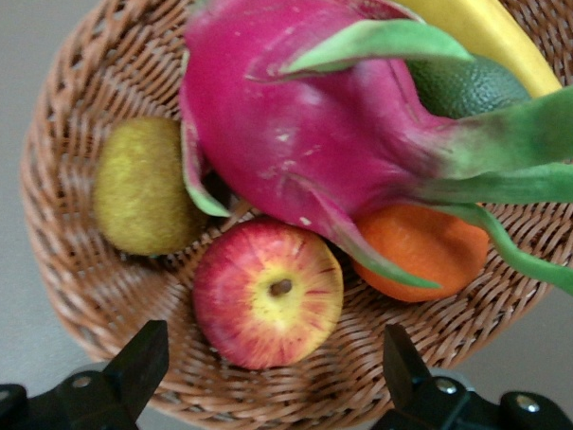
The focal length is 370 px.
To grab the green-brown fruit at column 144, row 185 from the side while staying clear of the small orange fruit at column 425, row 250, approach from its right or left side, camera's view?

left

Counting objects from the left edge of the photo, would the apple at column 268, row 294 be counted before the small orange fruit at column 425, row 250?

yes

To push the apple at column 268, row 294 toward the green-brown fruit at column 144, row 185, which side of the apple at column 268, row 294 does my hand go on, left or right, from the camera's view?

right

